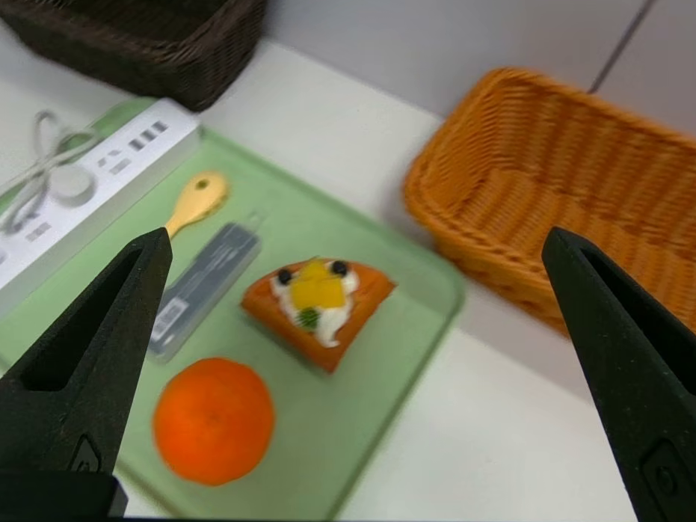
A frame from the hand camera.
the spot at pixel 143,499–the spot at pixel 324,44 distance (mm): 455
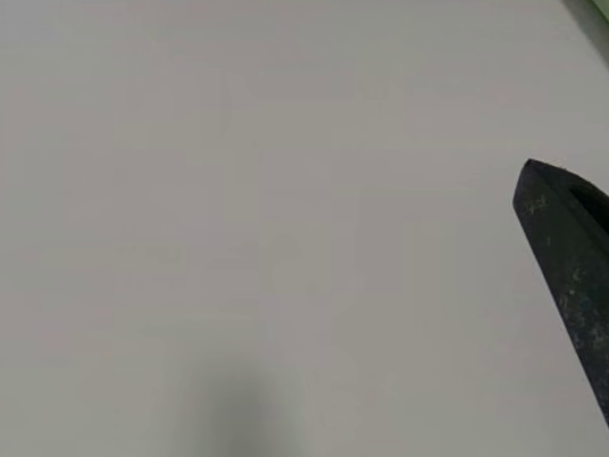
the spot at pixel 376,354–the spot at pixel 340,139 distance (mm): 98
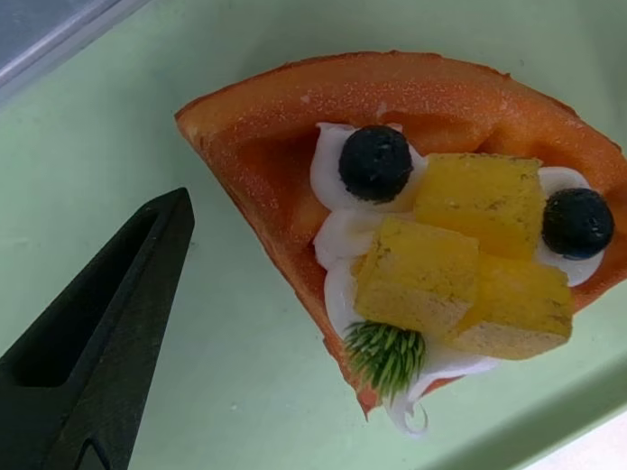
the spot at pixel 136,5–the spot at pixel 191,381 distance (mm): 94
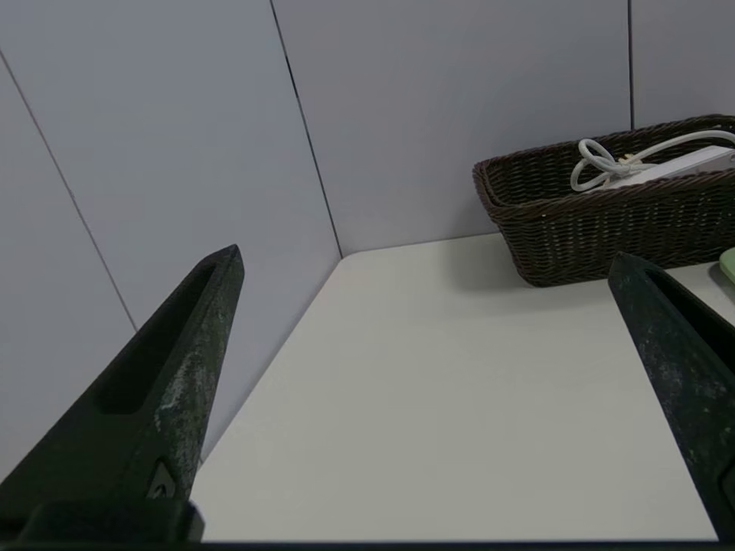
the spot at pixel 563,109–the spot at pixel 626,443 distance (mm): 422
